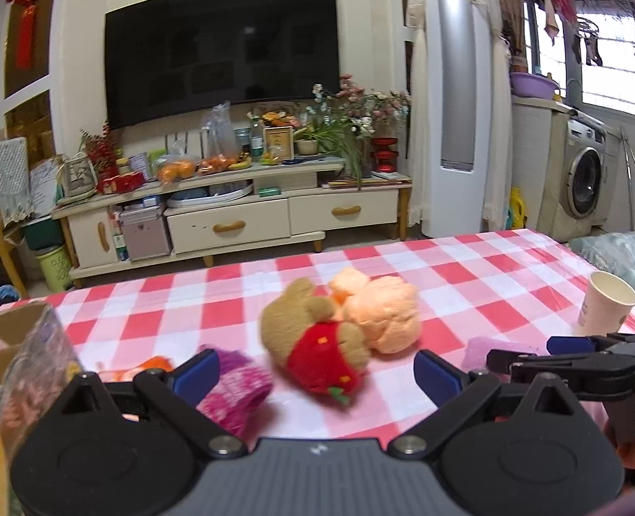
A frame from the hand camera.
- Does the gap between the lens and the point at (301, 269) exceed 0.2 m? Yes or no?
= Yes
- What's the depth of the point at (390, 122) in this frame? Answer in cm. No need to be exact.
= 138
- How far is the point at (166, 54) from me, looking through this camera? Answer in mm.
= 1067
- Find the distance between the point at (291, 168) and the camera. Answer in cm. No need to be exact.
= 122
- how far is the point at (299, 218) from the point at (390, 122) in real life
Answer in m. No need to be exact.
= 0.65
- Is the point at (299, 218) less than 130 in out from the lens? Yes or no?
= Yes
